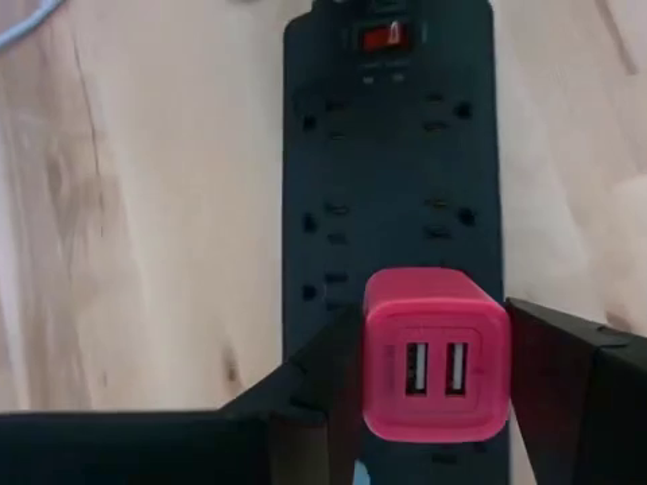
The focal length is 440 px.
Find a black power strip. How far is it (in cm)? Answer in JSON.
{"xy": [392, 143], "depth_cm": 19.0}
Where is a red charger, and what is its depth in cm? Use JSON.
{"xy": [437, 328], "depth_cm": 9.2}
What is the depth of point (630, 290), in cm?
19.5
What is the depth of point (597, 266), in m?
0.198
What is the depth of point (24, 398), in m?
0.241
